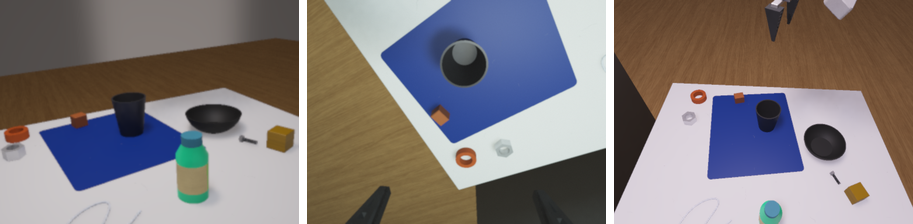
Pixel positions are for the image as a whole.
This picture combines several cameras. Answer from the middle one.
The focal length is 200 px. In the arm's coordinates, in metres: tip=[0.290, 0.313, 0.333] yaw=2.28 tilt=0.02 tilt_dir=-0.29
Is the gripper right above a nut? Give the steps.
Nut: at (504, 151)
Where the gripper would land: (465, 47)
Error right in the image ~ 0.101 m
Error up in the image ~ -0.246 m
Image right, in the arm's axes = (cos(yaw), sin(yaw)) = (cos(2.28), sin(2.28)) = (-0.651, 0.759)
Image up, in the arm's axes = (-sin(yaw), cos(yaw)) = (-0.759, -0.651)
Move = error right * image right + error up * image up = 0.101 * (-0.651, 0.759) + (-0.246) * (-0.759, -0.651) = (0.121, 0.237) m
Target = tip + move = (0.290, 0.313) + (0.121, 0.237) = (0.411, 0.550) m
Length of the move = sqrt(0.121**2 + 0.237**2) = 0.266 m
Lined up (within 0.02 m)? 0.266 >= 0.02, so no
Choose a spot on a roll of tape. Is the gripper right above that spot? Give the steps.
Roll of tape: at (463, 161)
Where the gripper would land: (465, 47)
Error right in the image ~ 0.002 m
Error up in the image ~ -0.285 m
Image right, in the arm's axes = (cos(yaw), sin(yaw)) = (cos(2.28), sin(2.28)) = (-0.651, 0.759)
Image up, in the arm's axes = (-sin(yaw), cos(yaw)) = (-0.759, -0.651)
Move = error right * image right + error up * image up = 0.002 * (-0.651, 0.759) + (-0.285) * (-0.759, -0.651) = (0.215, 0.187) m
Target = tip + move = (0.290, 0.313) + (0.215, 0.187) = (0.505, 0.500) m
Length of the move = sqrt(0.215**2 + 0.187**2) = 0.285 m
Lined up (within 0.02 m)? 0.285 >= 0.02, so no
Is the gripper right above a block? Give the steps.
Block: at (440, 115)
Where the gripper would land: (465, 47)
Error right in the image ~ -0.050 m
Error up in the image ~ -0.134 m
Image right, in the arm's axes = (cos(yaw), sin(yaw)) = (cos(2.28), sin(2.28)) = (-0.651, 0.759)
Image up, in the arm's axes = (-sin(yaw), cos(yaw)) = (-0.759, -0.651)
Move = error right * image right + error up * image up = -0.050 * (-0.651, 0.759) + (-0.134) * (-0.759, -0.651) = (0.134, 0.049) m
Target = tip + move = (0.290, 0.313) + (0.134, 0.049) = (0.424, 0.362) m
Length of the move = sqrt(0.134**2 + 0.049**2) = 0.143 m
Lined up (within 0.02 m)? 0.143 >= 0.02, so no
